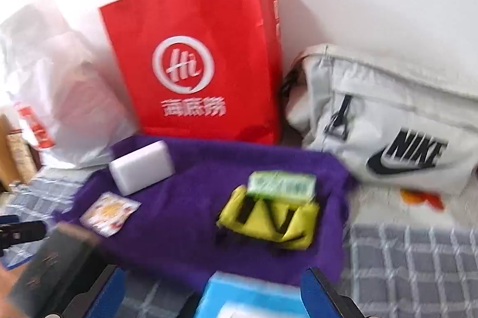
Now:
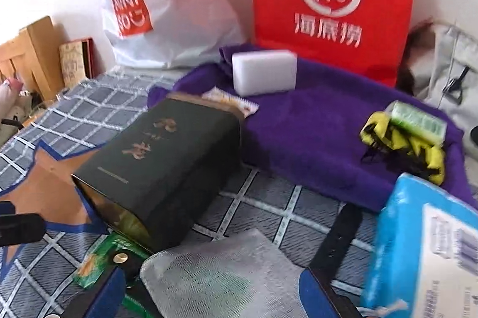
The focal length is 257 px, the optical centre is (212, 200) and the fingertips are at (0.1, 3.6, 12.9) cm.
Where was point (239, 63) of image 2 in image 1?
[117, 170]
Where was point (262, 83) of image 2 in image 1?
[140, 180]
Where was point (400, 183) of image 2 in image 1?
[208, 286]
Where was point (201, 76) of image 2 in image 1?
[92, 186]
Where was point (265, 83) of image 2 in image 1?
[143, 179]
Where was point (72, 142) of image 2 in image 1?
[14, 254]
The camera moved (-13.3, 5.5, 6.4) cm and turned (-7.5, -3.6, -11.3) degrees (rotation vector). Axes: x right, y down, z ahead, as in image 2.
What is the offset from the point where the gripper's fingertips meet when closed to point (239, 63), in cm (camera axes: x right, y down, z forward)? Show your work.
In image 1: (117, 170)
Lens distortion: too large to triangulate
Estimated depth ≈ 27.5 cm
Right of the camera ≈ 3.2 cm
Down from the camera ≈ -16.4 cm
Offset = (right, down, depth) - fingertips = (3.2, -16.4, 27.5) - (0.1, 3.6, 12.9) = (3.1, -20.0, 14.6) cm
Is that point where the fingertips would close? no
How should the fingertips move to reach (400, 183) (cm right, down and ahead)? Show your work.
In image 1: (208, 286)
Lens distortion: too large to triangulate
Estimated depth ≈ 14.4 cm
Right of the camera ≈ 13.1 cm
Down from the camera ≈ -1.2 cm
Offset = (right, down, depth) - fingertips = (13.1, -1.2, 14.4) - (0.1, 3.6, 12.9) = (13.0, -4.8, 1.5) cm
Is that point where the fingertips would close? no
